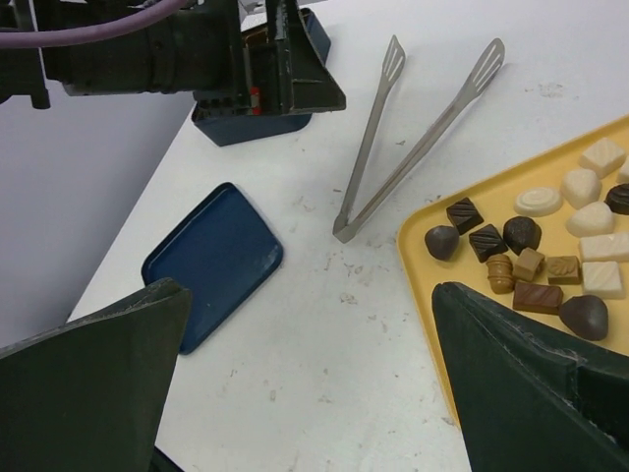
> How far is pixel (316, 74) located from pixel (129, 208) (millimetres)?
562 millimetres
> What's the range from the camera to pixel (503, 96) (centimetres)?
45 centimetres
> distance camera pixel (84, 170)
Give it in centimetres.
71 centimetres
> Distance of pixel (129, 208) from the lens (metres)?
0.78 metres
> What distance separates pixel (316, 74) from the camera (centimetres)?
34 centimetres
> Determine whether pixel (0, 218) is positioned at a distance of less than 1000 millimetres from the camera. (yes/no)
yes
